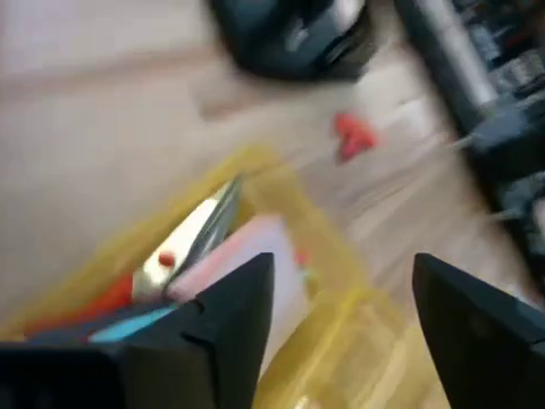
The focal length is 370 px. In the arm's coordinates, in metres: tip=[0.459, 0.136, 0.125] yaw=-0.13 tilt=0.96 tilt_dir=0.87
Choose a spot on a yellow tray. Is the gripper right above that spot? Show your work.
Yellow tray: pixel (332, 340)
Spot straight below the gripper: (189, 317)
Gap right in the picture ≈ 0.105 m
Gap up in the picture ≈ -0.008 m
Picture right, in the arm's axes = (cos(yaw), sin(yaw)) = (cos(-0.13), sin(-0.13)) = (0.992, -0.130)
Picture up, in the arm's axes = (-sin(yaw), cos(yaw)) = (0.130, 0.992)
Move = gap right · picture right + gap up · picture up = 0.105 · (0.992, -0.130) + (-0.008) · (0.130, 0.992) = (0.103, -0.022) m
New position = tip + move = (0.459, 0.136) + (0.103, -0.022) = (0.562, 0.114) m
Length of the move = √(0.103² + (-0.022)²) = 0.105 m
Lined up (within 0.02 m)? 0.105 ≥ 0.02, so no
